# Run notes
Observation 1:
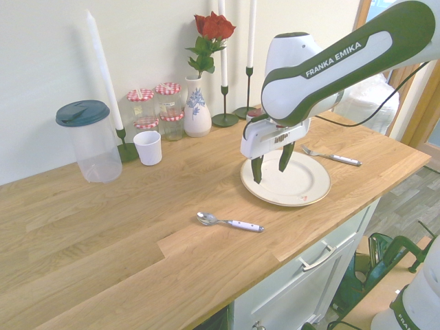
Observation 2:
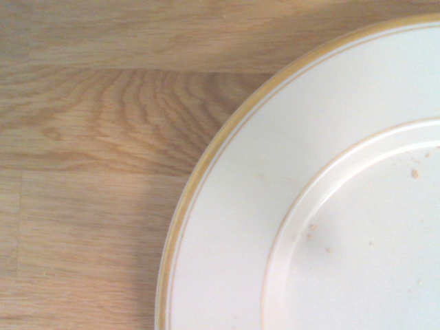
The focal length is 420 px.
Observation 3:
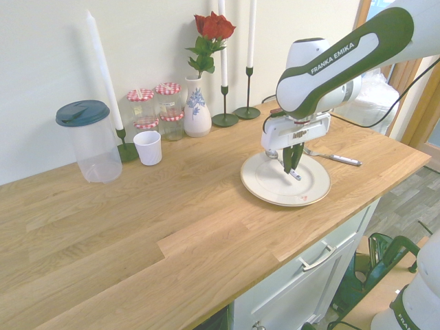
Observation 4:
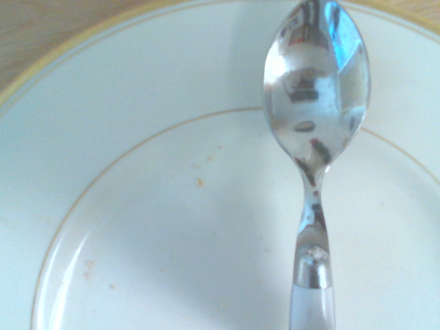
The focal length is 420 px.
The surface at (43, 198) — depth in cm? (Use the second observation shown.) 18.1
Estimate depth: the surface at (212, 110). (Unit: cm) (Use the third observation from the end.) 18.0
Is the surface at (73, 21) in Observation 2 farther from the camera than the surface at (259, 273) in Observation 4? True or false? True.
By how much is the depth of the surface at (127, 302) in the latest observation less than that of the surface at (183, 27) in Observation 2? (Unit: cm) 2.4
